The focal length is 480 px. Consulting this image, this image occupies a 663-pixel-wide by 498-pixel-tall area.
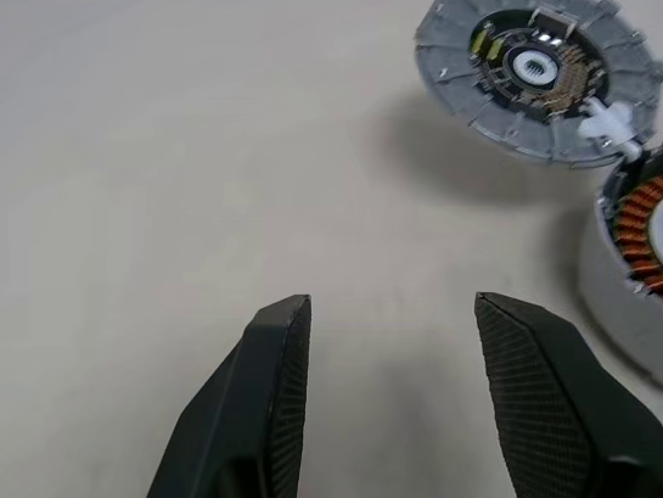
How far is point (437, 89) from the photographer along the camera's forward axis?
0.159 meters

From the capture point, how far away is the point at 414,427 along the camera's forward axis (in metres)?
0.115

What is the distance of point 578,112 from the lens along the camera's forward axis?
0.519 ft

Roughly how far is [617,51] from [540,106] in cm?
4.1

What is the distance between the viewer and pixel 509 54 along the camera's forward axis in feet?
0.558

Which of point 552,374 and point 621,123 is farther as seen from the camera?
point 621,123

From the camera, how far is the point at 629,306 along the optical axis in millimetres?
120

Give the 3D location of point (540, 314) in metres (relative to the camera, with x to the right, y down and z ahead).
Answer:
(0.038, 0.012, 0.086)

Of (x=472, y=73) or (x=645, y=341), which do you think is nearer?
(x=645, y=341)

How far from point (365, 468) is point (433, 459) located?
0.052 ft

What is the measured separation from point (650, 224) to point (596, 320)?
0.105 ft

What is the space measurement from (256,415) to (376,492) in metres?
0.056

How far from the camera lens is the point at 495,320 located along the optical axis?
99 millimetres

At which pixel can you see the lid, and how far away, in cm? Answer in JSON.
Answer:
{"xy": [539, 72], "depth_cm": 16.8}

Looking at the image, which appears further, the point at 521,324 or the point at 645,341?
the point at 645,341

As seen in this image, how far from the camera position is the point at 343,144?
0.210 m

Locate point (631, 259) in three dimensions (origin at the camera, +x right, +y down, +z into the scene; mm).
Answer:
(84, 3, 131)

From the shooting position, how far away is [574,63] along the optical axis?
0.557 ft
